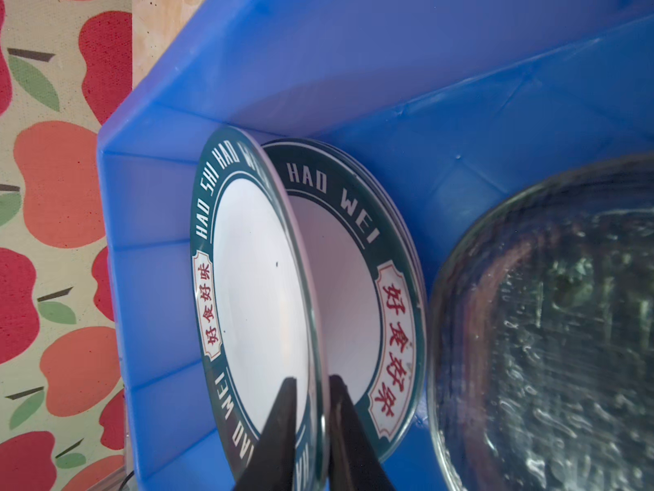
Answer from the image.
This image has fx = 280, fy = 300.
(1) Can you tell me whether the point at (608, 298) or the point at (144, 127) is closer to the camera?
Solution: The point at (608, 298) is nearer the lens.
(2) Please report the distance between the lens and the point at (180, 116). Report lengths in centimetres. Round it.
Solution: I'd say 13 cm.
(3) what is distance of the point at (608, 471) to the camera
Report lengths in centimetres. Round it.
Solution: Approximately 9 cm.
(4) how far is it the point at (144, 127) to the point at (608, 471)
Report lengths in centimetres. Round it.
Solution: ~23 cm
(5) What's the depth to the point at (562, 253), in centimetres? Round it.
Solution: It's about 9 cm away.
(6) Please report the distance between the lens and the point at (303, 41). Report lengths in centimetres. Round it.
Solution: 8 cm.
(7) Any idea how far the point at (562, 253) is from the point at (551, 25), in centimetres? Round it.
Solution: approx 7 cm
(8) How far away does the point at (551, 25) sit from the point where this was shot, in centimetres? Round it.
Solution: 9 cm from the camera.
